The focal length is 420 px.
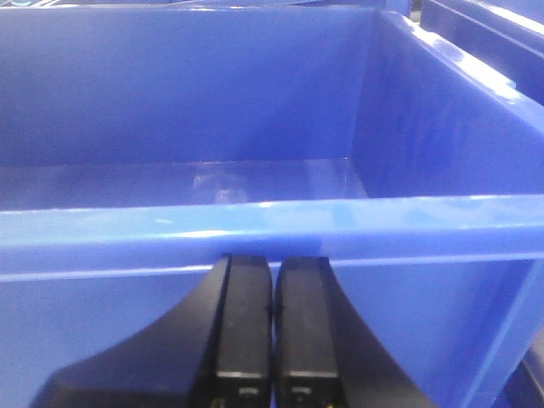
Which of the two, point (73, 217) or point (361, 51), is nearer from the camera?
point (73, 217)

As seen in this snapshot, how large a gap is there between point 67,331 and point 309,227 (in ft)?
0.301

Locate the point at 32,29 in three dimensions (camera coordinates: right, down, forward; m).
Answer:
(-0.206, -0.140, 0.380)

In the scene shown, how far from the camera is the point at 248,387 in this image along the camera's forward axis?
0.259ft

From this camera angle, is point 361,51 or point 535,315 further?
point 361,51

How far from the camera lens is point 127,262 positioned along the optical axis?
4.75 inches

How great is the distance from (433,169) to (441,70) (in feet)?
0.200

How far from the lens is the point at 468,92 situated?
0.740ft

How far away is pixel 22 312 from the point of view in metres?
0.137

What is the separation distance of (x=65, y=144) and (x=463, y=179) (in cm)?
38.4

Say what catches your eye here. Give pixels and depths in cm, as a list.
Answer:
- blue crate (272, 220): 12.2 cm

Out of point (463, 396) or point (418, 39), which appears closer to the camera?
point (463, 396)

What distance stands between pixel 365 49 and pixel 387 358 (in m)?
0.377

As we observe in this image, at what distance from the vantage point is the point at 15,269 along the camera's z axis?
12.0cm

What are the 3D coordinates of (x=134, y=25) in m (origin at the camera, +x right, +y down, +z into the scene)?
(-0.116, -0.146, 0.384)

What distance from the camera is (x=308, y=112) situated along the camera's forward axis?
444 millimetres

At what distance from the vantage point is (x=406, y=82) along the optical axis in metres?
0.314

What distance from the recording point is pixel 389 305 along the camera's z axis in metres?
0.150
